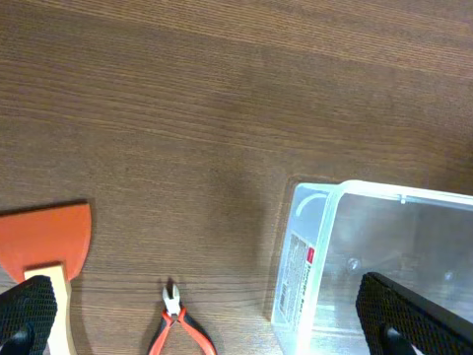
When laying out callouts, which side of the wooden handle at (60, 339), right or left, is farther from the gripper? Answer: left
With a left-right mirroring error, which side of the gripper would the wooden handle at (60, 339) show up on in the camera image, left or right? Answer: right
